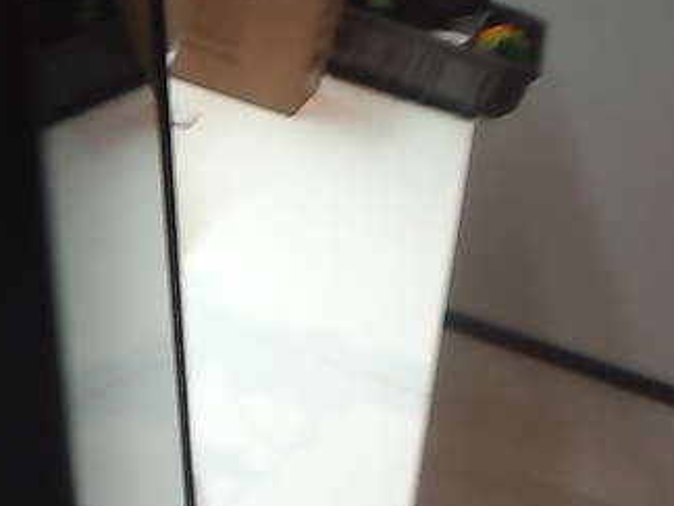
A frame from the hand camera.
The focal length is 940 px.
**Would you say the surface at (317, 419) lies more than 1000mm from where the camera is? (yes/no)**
No

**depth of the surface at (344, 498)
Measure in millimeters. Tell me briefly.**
599mm or so.

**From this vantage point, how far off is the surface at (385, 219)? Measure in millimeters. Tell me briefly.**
Estimated at 1035mm.

